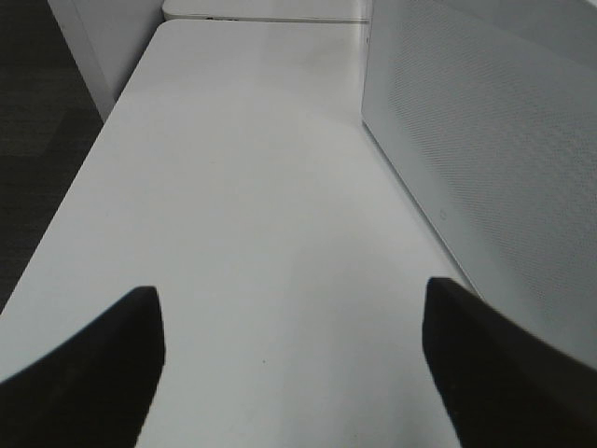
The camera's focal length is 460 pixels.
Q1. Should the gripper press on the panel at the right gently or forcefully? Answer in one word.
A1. Gently

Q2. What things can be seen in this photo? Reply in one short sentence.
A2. A white flat surface, a grey finely dotted panel, two dark gripper fingers and a dark area at the left are in view.

Q3. Give me the direct distance from point [539, 401] to point [293, 267]. Measure in centimeters.
A3. 37.3 cm

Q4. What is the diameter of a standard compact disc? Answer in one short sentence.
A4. A standard compact disc is 12 centimetres across.

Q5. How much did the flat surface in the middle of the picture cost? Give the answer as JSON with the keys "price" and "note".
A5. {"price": null, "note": "The price can't be told from a photo."}

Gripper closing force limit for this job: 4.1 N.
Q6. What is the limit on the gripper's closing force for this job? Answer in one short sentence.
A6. The closing force limit is 4.1 N.

Q7. how far apart point [381, 430] and the white dotted panel at [485, 168]
Measure in centimeters.
A7. 20.8 cm

Q8. Please report how much more distance separates the camera from point [240, 314] than from the white dotted panel at [485, 168]. Measure in centimeters.
A8. 6.3 cm

Q9. Which one is closer up, point [64, 304] or point [135, 56]?
A9. point [64, 304]

